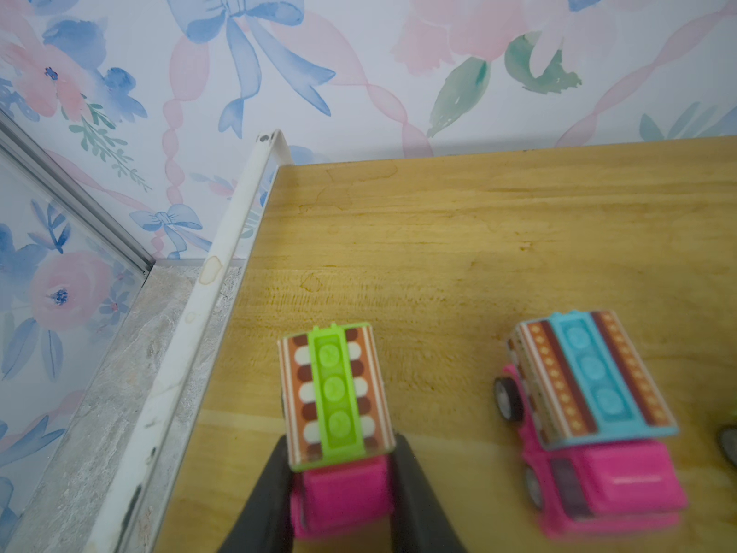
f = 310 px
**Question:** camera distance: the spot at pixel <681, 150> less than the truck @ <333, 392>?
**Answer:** No

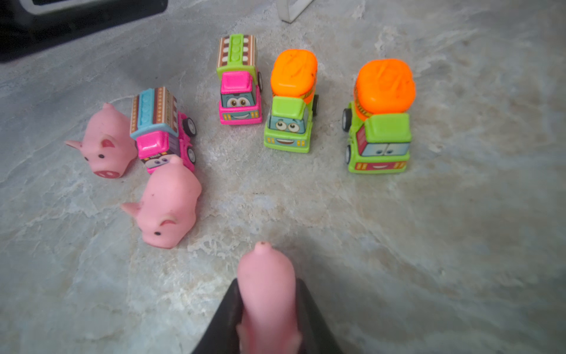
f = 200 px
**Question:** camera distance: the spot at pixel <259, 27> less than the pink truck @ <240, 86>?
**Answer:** No

